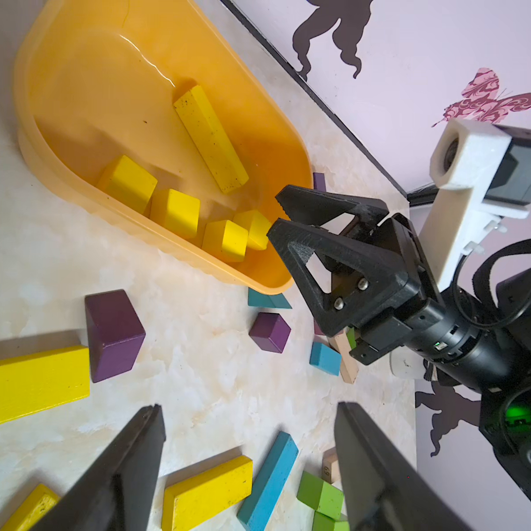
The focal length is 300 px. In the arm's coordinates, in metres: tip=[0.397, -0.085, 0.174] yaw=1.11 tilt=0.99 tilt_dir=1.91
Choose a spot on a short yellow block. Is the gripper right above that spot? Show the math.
Short yellow block: at (12, 388)
Where the gripper would land: (88, 366)
Offset right in the picture: about -0.039 m
Offset up in the picture: about -0.006 m
Picture right, in the arm's axes = (cos(yaw), sin(yaw)) = (cos(1.11), sin(1.11)) = (0.445, 0.896)
Picture up, in the arm's axes = (-sin(yaw), cos(yaw)) = (-0.896, 0.445)
Move = offset right * picture right + offset up * picture up = -0.039 * (0.445, 0.896) + (-0.006) * (-0.896, 0.445) = (-0.012, -0.038) m
Goal = tip + move = (0.397, -0.085) + (-0.012, -0.038) = (0.385, -0.123) m
Length of the move = sqrt((-0.012)^2 + (-0.038)^2) = 0.040 m
Lined up (within 0.02 m)? 0.040 >= 0.02, so no
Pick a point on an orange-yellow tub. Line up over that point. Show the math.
Orange-yellow tub: at (112, 58)
Where the gripper would land: (88, 366)
Offset right in the picture: about 0.000 m
Offset up in the picture: about 0.216 m
Picture right, in the arm's axes = (cos(yaw), sin(yaw)) = (cos(1.11), sin(1.11)) = (0.445, 0.896)
Picture up, in the arm's axes = (-sin(yaw), cos(yaw)) = (-0.896, 0.445)
Move = offset right * picture right + offset up * picture up = 0.000 * (0.445, 0.896) + 0.216 * (-0.896, 0.445) = (-0.194, 0.096) m
Goal = tip + move = (0.397, -0.085) + (-0.194, 0.096) = (0.203, 0.011) m
Length of the move = sqrt((-0.194)^2 + 0.096^2) = 0.216 m
Already lined up (within 0.02 m)? 0.216 >= 0.02, so no
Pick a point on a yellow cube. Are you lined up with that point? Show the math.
Yellow cube: at (127, 181)
Where the gripper would land: (88, 366)
Offset right in the picture: about 0.008 m
Offset up in the picture: about 0.116 m
Picture right, in the arm's axes = (cos(yaw), sin(yaw)) = (cos(1.11), sin(1.11)) = (0.445, 0.896)
Picture up, in the arm's axes = (-sin(yaw), cos(yaw)) = (-0.896, 0.445)
Move = offset right * picture right + offset up * picture up = 0.008 * (0.445, 0.896) + 0.116 * (-0.896, 0.445) = (-0.100, 0.059) m
Goal = tip + move = (0.397, -0.085) + (-0.100, 0.059) = (0.297, -0.026) m
Length of the move = sqrt((-0.100)^2 + 0.059^2) = 0.116 m
Lined up (within 0.02 m)? 0.116 >= 0.02, so no
